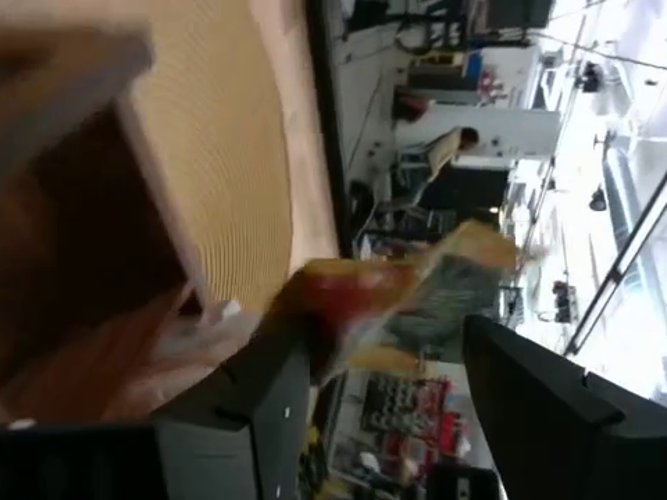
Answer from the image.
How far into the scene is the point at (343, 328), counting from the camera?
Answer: 0.100 m
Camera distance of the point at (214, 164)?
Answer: 0.315 m
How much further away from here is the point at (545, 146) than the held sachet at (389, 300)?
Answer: 3.743 m
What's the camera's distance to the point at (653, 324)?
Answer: 3.616 m
